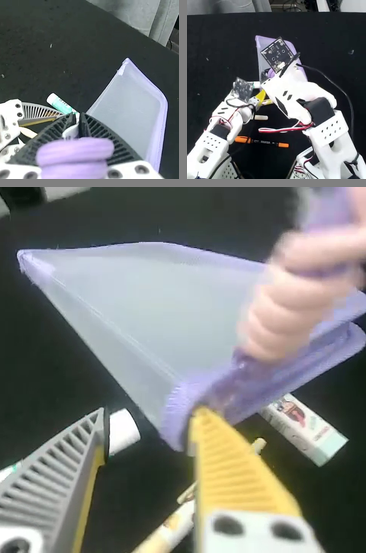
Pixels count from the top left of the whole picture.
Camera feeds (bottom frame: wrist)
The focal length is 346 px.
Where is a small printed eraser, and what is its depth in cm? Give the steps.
Location: (295, 419)
Edges: (290, 443), (315, 413)
Span in pixels = √((315 − 290)² + (443 − 413)²) = 39 px
True span ≈ 2.3 cm
Distance from the camera = focal length × true span ÷ span in pixels = 346 × 2.3 ÷ 39 = 20.4 cm
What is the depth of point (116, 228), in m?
0.38
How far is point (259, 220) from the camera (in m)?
0.36
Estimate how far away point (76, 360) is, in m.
0.26
